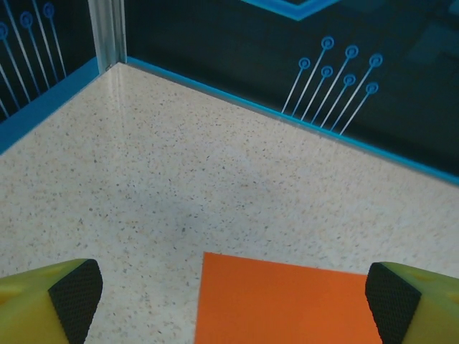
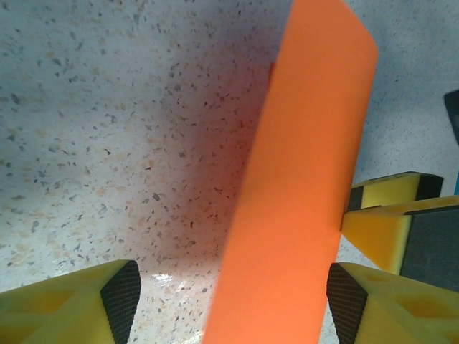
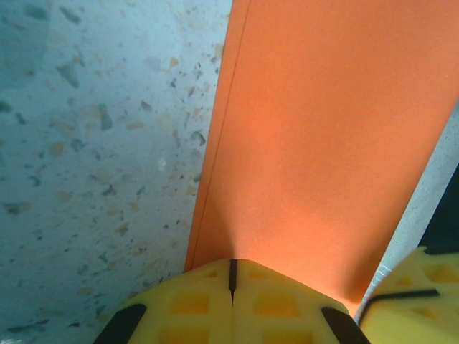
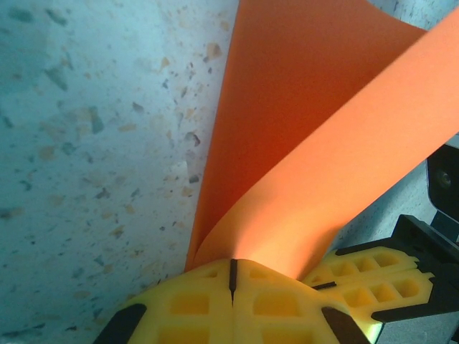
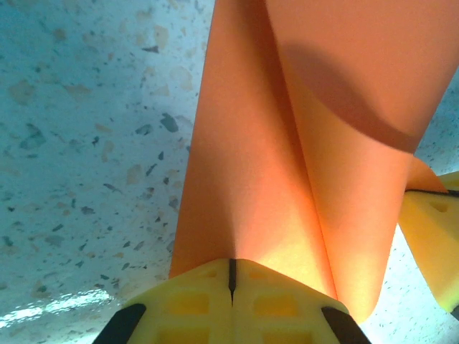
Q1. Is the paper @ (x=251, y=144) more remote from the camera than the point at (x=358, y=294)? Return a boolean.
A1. False

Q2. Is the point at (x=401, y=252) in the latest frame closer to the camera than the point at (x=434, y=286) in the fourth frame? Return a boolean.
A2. False

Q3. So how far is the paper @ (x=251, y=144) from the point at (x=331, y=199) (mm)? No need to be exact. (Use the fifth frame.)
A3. 35 mm.

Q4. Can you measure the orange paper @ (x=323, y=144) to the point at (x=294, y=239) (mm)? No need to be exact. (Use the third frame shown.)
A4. 36 mm.

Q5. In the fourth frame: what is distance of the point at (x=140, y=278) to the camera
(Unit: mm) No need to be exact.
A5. 69 mm.

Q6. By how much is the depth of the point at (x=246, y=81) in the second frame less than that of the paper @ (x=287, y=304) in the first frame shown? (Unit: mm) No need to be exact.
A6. 102 mm.

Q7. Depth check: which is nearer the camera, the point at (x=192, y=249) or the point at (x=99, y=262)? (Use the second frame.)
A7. The point at (x=99, y=262).

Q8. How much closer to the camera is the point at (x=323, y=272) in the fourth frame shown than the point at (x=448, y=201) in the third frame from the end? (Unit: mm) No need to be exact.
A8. 366 mm.

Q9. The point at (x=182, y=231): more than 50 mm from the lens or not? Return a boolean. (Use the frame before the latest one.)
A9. True

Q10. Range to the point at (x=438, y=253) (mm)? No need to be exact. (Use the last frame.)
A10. 93 mm.

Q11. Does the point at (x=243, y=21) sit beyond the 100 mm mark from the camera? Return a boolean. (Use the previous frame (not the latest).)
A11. False

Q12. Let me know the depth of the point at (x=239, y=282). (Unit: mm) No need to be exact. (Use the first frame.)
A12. 279 mm.

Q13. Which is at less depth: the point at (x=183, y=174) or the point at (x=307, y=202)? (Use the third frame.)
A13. The point at (x=183, y=174).

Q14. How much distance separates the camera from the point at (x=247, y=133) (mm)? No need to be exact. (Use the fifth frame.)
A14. 75 mm.

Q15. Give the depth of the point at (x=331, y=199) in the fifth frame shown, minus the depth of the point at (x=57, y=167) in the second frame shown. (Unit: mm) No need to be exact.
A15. -27 mm.

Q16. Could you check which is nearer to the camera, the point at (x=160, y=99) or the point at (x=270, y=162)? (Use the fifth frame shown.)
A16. The point at (x=160, y=99).

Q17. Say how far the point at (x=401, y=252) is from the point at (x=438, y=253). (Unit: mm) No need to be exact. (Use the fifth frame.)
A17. 67 mm.

